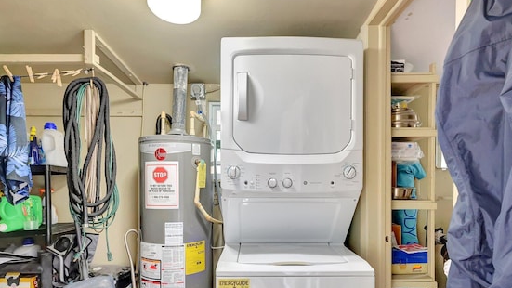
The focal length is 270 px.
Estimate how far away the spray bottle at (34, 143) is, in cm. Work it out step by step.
Edge pixels: (35, 126), (34, 164)
Real span ≈ 20.9 cm
Span in the image = sqrt((35 - 34)^2 + (164 - 126)^2) = 38 px
Distance = focal length * real span / span in the image = 270 * 20.9 / 38 = 148.5 cm
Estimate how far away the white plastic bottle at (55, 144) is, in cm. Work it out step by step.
Edge pixels: (50, 121), (56, 166)
Real span ≈ 26.6 cm
Span in the image = sqrt((56 - 50)^2 + (166 - 121)^2) = 45 px
Distance = focal length * real span / span in the image = 270 * 26.6 / 45 = 159.6 cm
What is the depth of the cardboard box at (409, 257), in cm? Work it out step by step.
Edge pixels: (391, 259), (428, 259)
Real span ≈ 18.9 cm
Span in the image = 428 - 391 = 37 px
Distance = focal length * real span / span in the image = 270 * 18.9 / 37 = 137.9 cm
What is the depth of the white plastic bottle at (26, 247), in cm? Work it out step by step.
Edge pixels: (13, 250), (39, 250)
Real span ≈ 14.6 cm
Span in the image = 39 - 13 = 26 px
Distance = focal length * real span / span in the image = 270 * 14.6 / 26 = 151.6 cm
